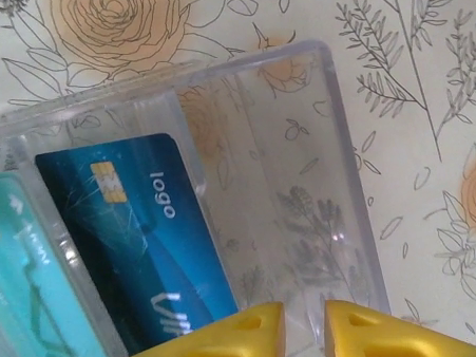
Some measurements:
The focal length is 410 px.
[INFO] remaining stroke from the gripper tips to the teal credit card at column 7, row 254: 17 mm
[INFO] lateral gap from the jaws to the teal credit card at column 7, row 254: left 77 mm
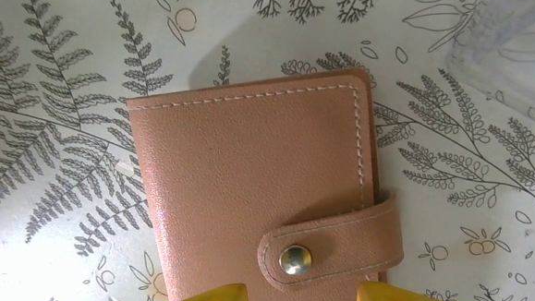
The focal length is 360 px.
[INFO] remaining stroke from the gripper tips to the strap at column 360, row 241: 21 mm
[INFO] lateral gap from the jaws to the strap at column 360, row 241: right 18 mm
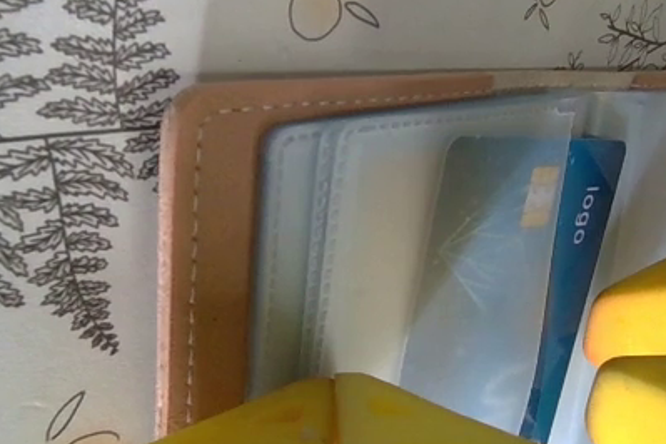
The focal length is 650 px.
[INFO] remaining stroke from the gripper tips to the blue credit card at column 593, row 164: 43 mm
[INFO] lateral gap from the jaws to the blue credit card at column 593, row 164: right 50 mm
